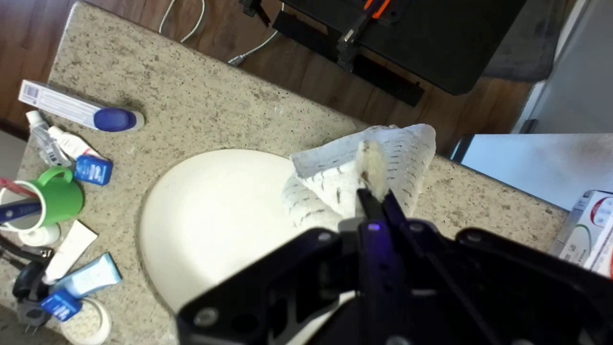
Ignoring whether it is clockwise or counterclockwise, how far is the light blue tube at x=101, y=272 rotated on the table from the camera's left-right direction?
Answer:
30 deg
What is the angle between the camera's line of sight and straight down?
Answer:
10 deg
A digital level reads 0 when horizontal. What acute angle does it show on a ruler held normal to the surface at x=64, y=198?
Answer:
1 deg
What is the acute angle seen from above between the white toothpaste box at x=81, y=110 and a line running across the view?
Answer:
20 deg
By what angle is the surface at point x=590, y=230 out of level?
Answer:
84 deg
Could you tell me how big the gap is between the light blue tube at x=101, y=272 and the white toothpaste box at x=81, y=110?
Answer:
21.6 centimetres
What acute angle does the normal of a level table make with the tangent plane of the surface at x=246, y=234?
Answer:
88 deg
